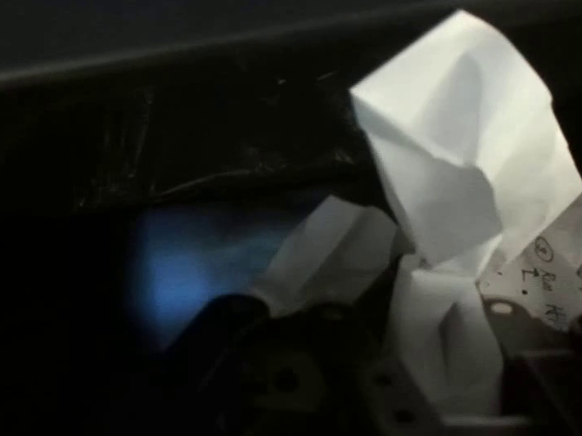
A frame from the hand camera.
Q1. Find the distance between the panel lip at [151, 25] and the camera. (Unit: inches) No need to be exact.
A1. 4 in

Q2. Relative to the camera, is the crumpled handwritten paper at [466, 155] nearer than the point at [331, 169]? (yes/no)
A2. yes

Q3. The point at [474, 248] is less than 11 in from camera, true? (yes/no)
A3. yes

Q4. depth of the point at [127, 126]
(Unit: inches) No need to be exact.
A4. 20 in

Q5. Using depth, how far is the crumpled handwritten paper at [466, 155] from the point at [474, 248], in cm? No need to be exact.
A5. 2 cm

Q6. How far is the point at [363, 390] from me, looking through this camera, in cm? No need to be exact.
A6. 9 cm

